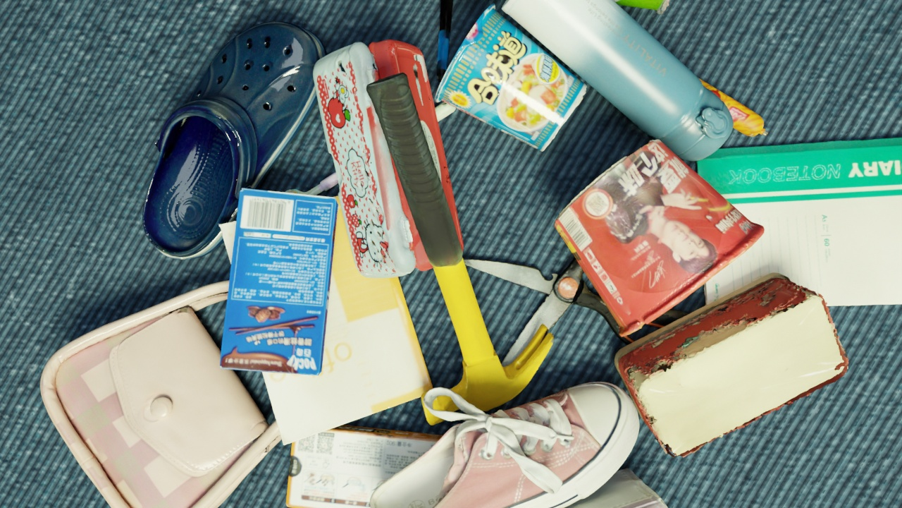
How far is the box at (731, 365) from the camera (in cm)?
54.0
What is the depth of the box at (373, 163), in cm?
57.9
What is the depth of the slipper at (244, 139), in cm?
60.0
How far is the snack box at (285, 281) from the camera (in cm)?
56.8
